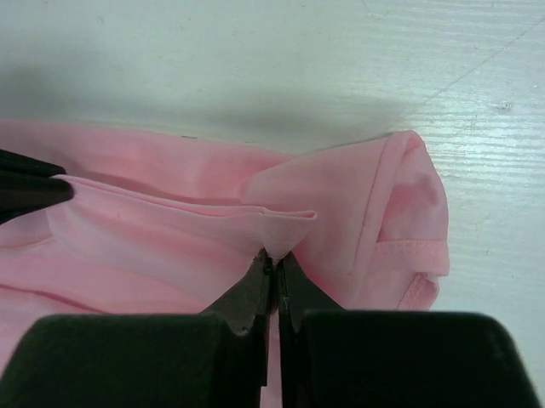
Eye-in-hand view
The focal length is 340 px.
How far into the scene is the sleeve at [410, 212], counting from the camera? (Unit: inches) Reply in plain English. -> Approximately 5.6 inches.
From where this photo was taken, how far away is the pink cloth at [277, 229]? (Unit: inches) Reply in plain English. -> Around 5.5 inches.
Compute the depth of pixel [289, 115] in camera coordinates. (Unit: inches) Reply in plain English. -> That's 6.4 inches.
